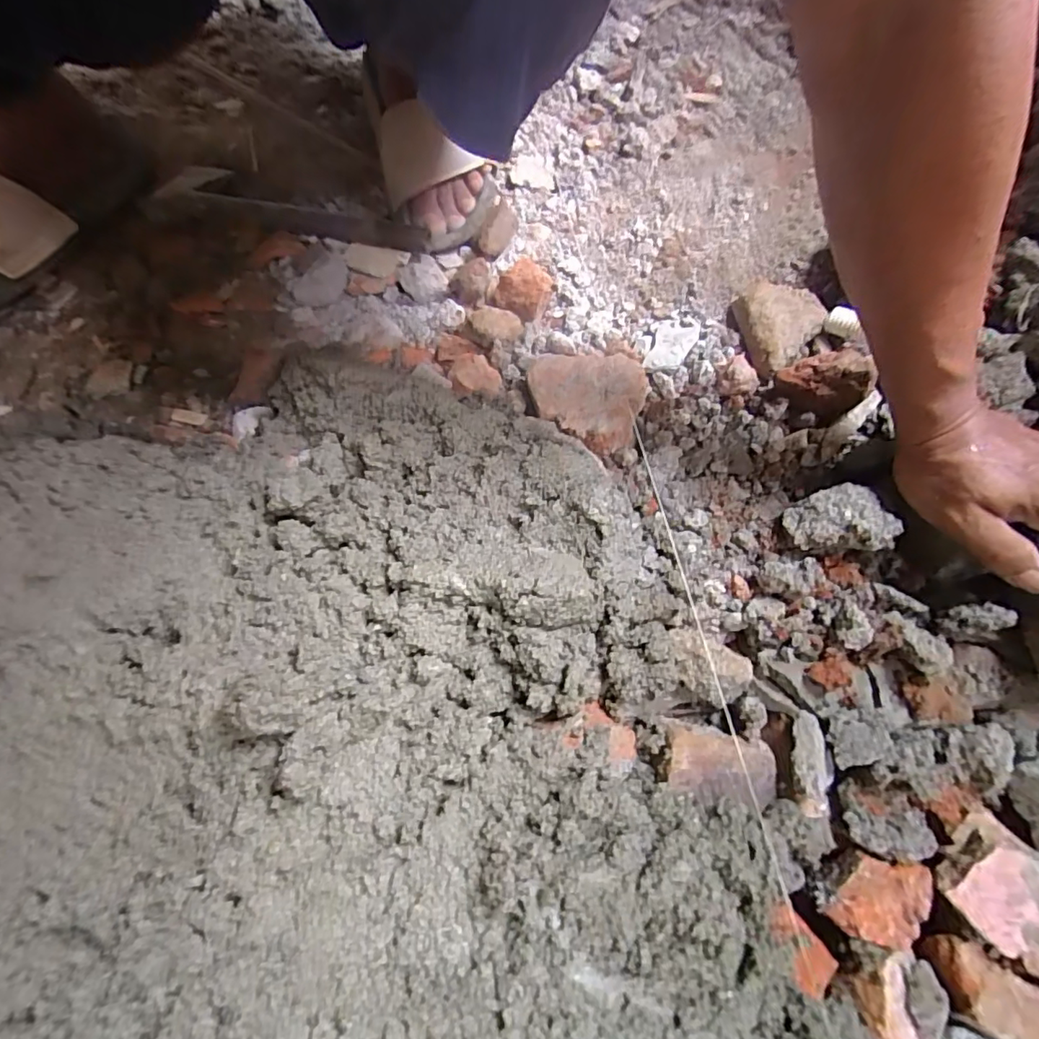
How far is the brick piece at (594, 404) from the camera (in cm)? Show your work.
Opposite edges: (526, 382), (648, 383)
Physical size ≈ 9.8 cm
Size in pixels = sqrt((648 - 526)^2 + (383 - 382)^2) = 122 px
Focal length ≈ 530 px
Depth = focal length * physical size / size in pixels = 530 * 9.8 / 122 = 42.6 cm
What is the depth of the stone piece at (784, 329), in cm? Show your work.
Opposite edges: (744, 350), (820, 301)
Physical size ≈ 7.6 cm
Size in pixels = sqrt((820 - 744)^2 + (350 - 301)^2) = 90 px
Depth = focal length * physical size / size in pixels = 530 * 7.6 / 90 = 44.8 cm
